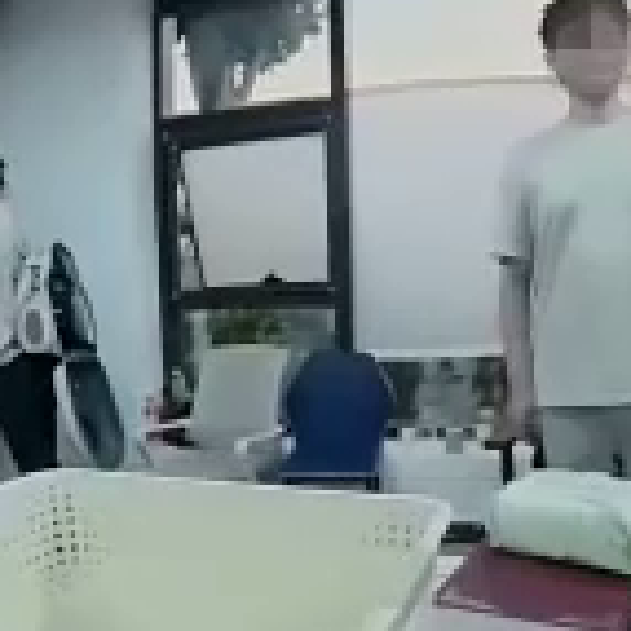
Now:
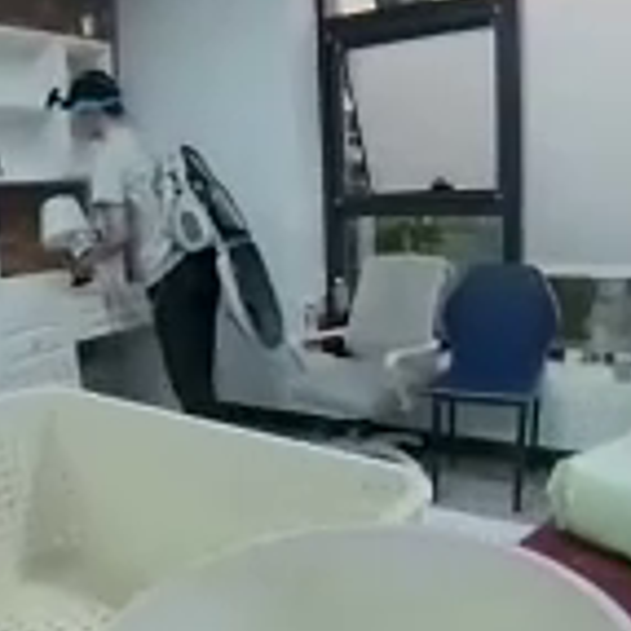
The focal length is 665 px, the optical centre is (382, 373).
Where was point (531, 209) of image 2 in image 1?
[361, 299]
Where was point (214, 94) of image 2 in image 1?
[51, 188]
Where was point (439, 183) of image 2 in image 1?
[270, 276]
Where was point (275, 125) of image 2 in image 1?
[113, 220]
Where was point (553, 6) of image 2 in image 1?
[378, 114]
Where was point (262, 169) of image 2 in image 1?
[100, 264]
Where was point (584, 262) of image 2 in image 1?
[413, 346]
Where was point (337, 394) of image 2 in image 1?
hidden
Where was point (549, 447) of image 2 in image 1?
hidden
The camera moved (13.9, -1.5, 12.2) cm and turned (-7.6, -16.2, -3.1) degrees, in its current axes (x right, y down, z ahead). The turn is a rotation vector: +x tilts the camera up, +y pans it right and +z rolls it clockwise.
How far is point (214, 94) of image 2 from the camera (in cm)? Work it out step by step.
Match in image 1: (51, 188)
Lens distortion: too large to triangulate
Depth by eye ≈ 300.5 cm
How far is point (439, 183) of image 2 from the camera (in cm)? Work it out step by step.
Match in image 1: (270, 276)
Lens distortion: small
Without the rotation = (270, 276) rotated by (7.6, 16.2, 3.1) degrees = (467, 183)
Disparity in x = 467 - 439 = 28 px
Pixels from centre = 467 - 382 = 85 px
Depth = (focal length * move right - pixels from centre * move ahead) / disparity = (665 * 13.9 - 85 * 12.2) / 28 = (9243.5 - 1037) / 28 = 8206.5 / 28 = 293.1 cm
